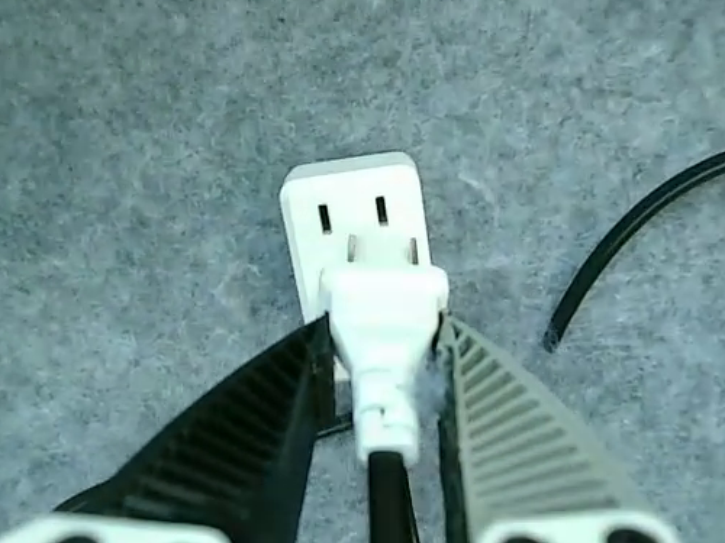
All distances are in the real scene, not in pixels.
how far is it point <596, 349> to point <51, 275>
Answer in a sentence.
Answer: The estimated distance from point <51, 275> to point <596, 349> is 0.138m.
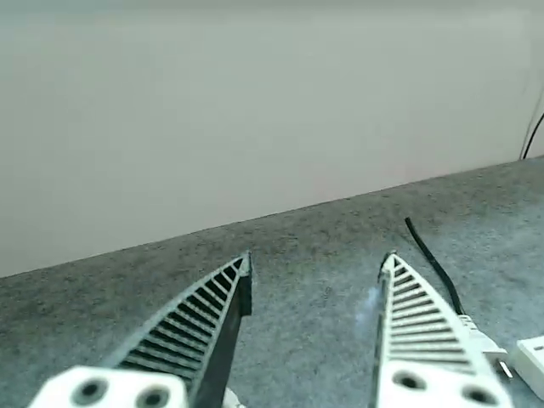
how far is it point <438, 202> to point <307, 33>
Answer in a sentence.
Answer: The estimated distance from point <307, 33> to point <438, 202> is 0.235m.
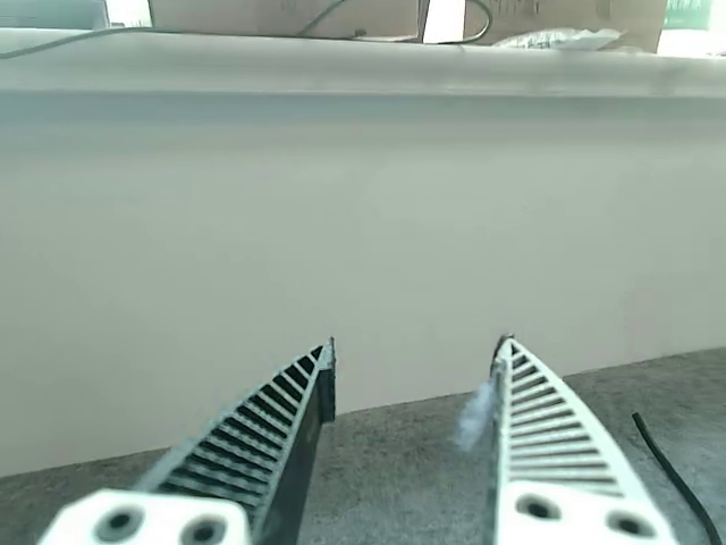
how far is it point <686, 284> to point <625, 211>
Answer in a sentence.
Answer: The estimated distance from point <625, 211> to point <686, 284> is 0.110m.
